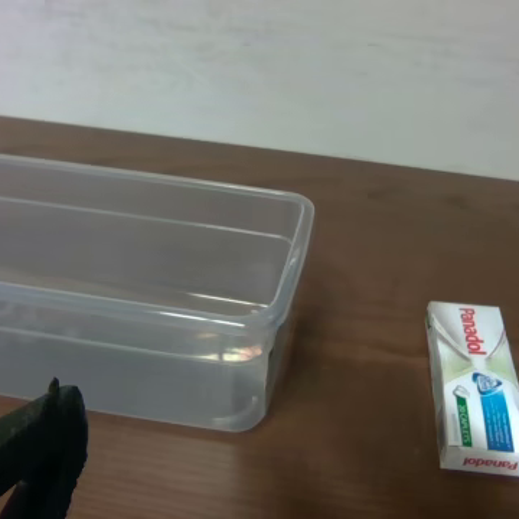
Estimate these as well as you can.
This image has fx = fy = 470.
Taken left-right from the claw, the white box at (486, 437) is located 9.2 cm to the right.
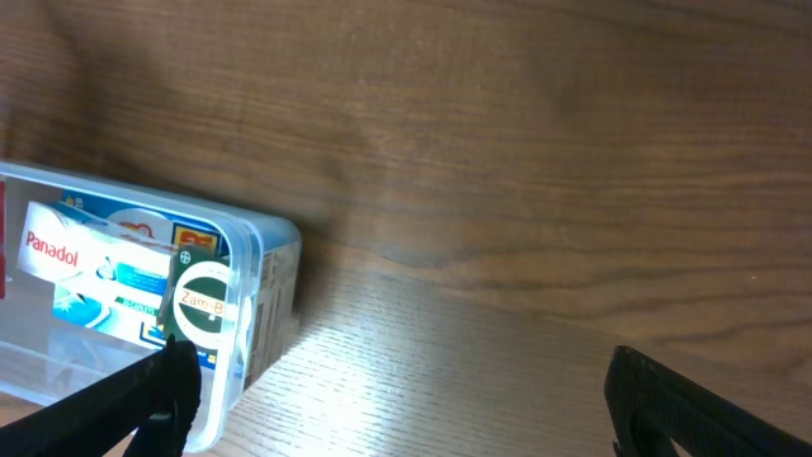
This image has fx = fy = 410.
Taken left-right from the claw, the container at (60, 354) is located 27.7 cm to the left.
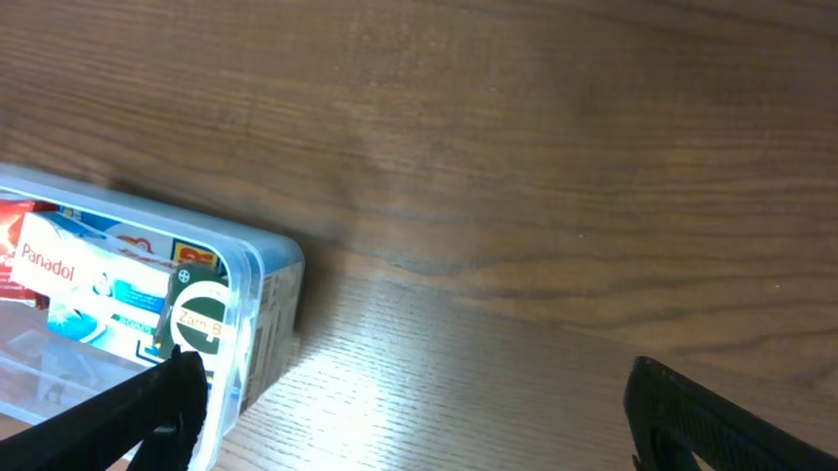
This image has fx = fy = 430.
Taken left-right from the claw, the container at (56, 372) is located 27.5 cm to the left.
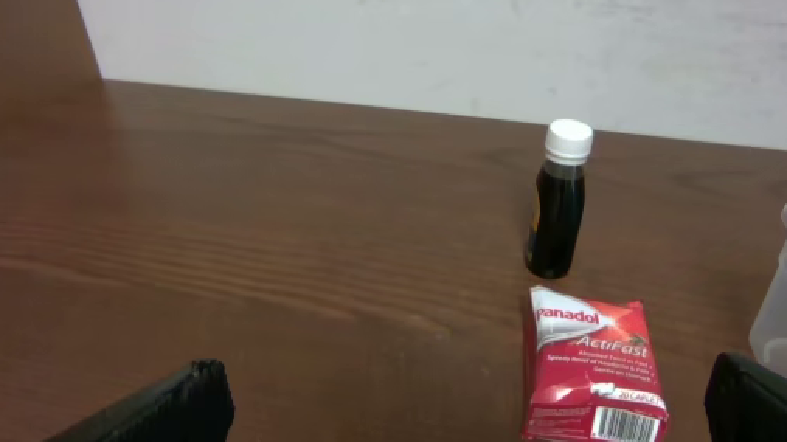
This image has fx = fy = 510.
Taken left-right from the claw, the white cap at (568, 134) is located 7.1 cm to the right.
